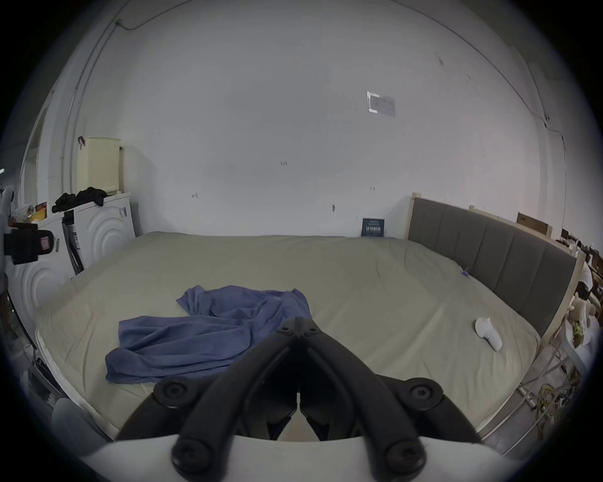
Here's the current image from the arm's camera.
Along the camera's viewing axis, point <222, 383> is 4.7 cm out.
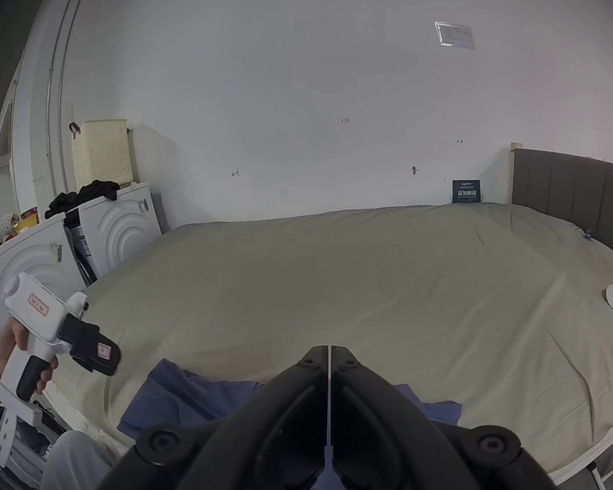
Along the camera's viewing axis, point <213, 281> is 63.2 cm out.
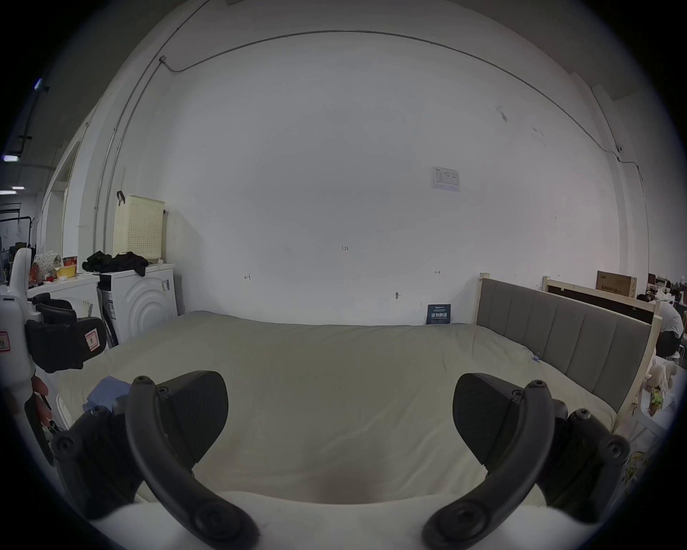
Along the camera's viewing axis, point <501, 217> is 118.3 cm out.
